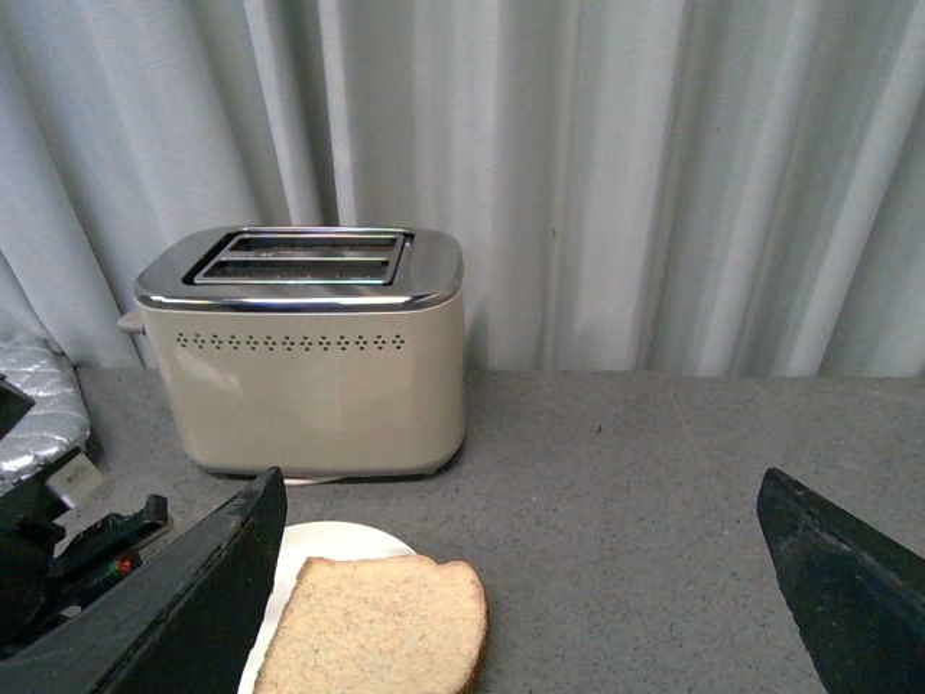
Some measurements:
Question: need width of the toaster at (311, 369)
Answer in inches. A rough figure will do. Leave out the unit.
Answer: 9

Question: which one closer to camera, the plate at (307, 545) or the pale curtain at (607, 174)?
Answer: plate

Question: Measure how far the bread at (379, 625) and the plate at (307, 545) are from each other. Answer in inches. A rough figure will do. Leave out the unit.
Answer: 4

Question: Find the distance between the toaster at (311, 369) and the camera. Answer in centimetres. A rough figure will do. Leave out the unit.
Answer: 43

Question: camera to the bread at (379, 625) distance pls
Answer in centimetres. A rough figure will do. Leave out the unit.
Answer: 36

